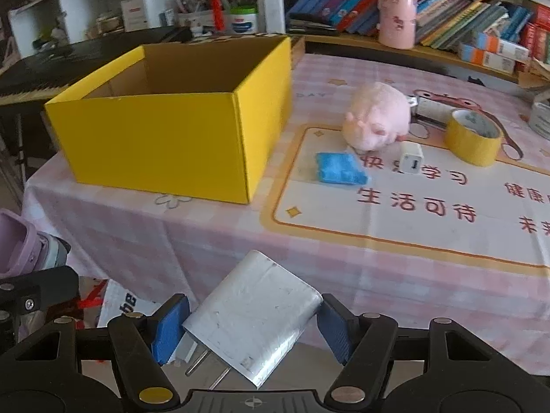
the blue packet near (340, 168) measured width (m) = 0.03
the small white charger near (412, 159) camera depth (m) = 0.33
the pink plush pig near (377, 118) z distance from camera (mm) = 329
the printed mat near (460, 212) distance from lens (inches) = 11
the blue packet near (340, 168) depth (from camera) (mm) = 325
